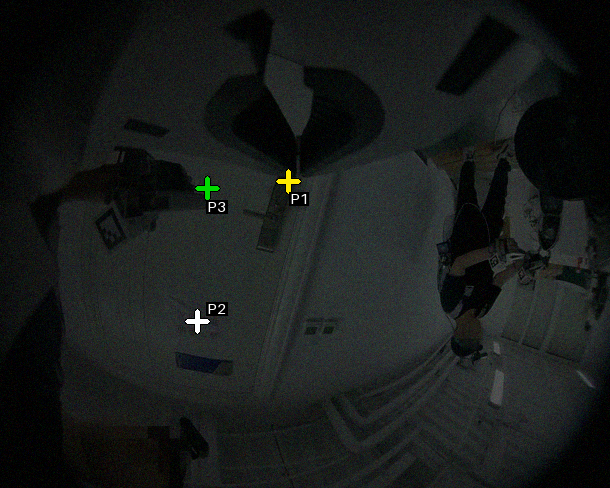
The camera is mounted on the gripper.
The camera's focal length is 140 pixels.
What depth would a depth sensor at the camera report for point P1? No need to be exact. 0.58 m
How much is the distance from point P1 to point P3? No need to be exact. 0.33 m
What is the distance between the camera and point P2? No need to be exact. 0.50 m
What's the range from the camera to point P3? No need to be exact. 0.47 m
